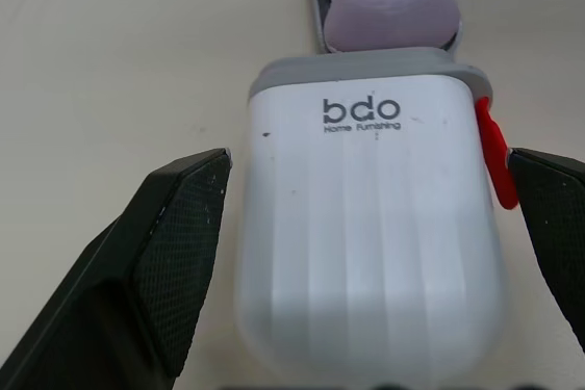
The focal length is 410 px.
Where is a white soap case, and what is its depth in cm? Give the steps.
Pixel: (371, 223)
Endpoints: (244, 218), (492, 218)
Size in the image = 492 - 244 = 248 px
Physical size: about 5.5 cm
Depth = focal length * physical size / size in the image = 410 * 5.5 / 248 = 9.1 cm
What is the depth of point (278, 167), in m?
0.094
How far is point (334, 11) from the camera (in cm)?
13.9
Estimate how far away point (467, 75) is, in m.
0.107
